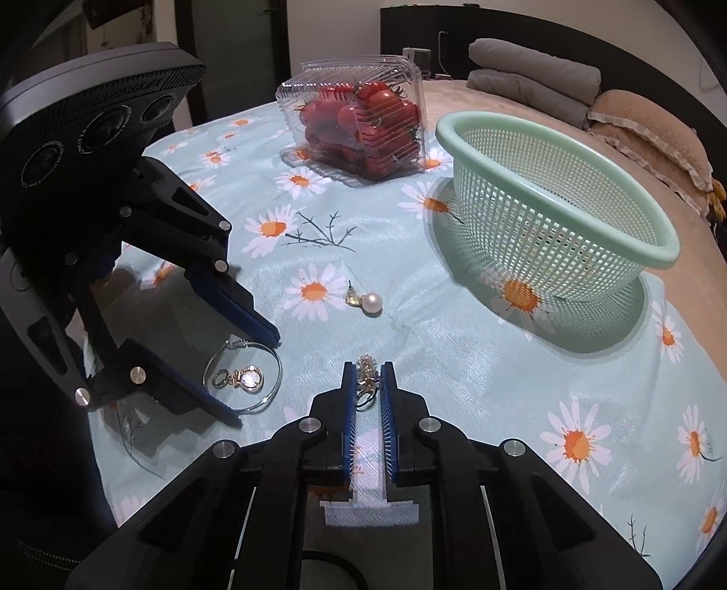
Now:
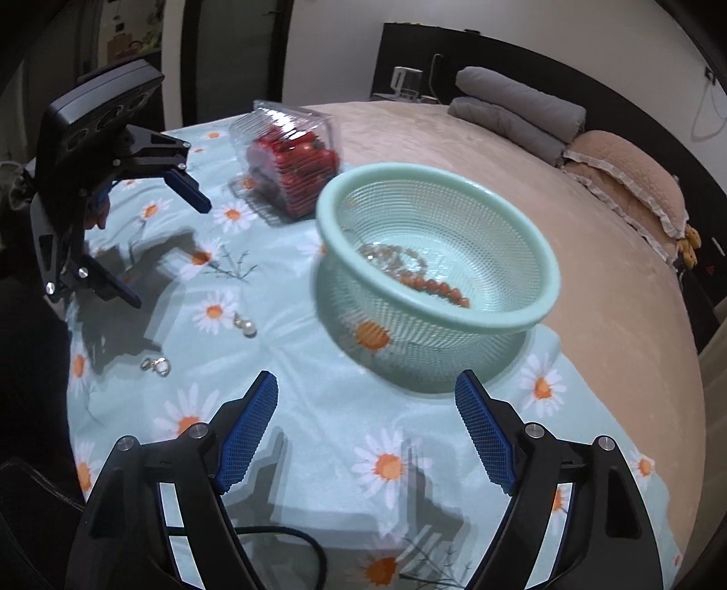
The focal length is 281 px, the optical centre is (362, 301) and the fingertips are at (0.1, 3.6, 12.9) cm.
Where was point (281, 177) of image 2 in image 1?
[364, 127]
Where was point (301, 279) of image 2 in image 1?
[417, 239]
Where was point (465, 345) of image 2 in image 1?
[606, 294]
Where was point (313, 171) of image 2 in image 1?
[395, 122]
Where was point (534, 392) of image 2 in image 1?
[663, 339]
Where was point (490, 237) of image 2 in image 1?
[585, 188]
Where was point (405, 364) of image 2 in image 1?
[564, 322]
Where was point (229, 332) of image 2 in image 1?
[344, 314]
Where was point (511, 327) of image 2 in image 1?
[666, 261]
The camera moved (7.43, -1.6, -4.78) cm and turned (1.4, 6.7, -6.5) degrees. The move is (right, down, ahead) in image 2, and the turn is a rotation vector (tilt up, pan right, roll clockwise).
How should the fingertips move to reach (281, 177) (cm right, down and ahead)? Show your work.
Same point in image 1: (364, 127)
Lens distortion: too large to triangulate
Depth: about 25.8 cm
Right of the camera: about -8.2 cm
Down from the camera: about -12.7 cm
From the fingertips = (right, down, depth) - fingertips = (-8.2, -12.7, 25.8) - (0.1, 3.6, 12.9) = (-8.3, -16.3, 12.9) cm
Between the fingers? no
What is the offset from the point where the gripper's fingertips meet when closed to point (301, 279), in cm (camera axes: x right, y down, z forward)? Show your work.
Same point in image 1: (417, 239)
Lens distortion: small
With the camera's turn undone = (417, 239) rotated by (-1.4, -6.7, 6.5) degrees = (389, 252)
Parallax in x = 389 - 301 = 88 px
Pixels from centre = 389 - 362 = 27 px
Depth = (focal length * move right - pixels from centre * move ahead) / parallax = (281 * 7.43 - 27 * (-4.78)) / 88 = (2087.83 - (-129.06)) / 88 = 2216.89 / 88 = 25.2 cm
Right of the camera = (x - centre x) * depth / focal length = (301 - 362) * 25.2 / 281 = -5.5 cm
Down from the camera = (y - centre y) * depth / focal length = (279 - 301) * 25.2 / 281 = -2.0 cm
From the fingertips = (right, down, depth) - fingertips = (-5.5, -2.0, 25.2) - (0.1, 3.6, 12.9) = (-5.6, -5.6, 12.3) cm
Between the fingers? no
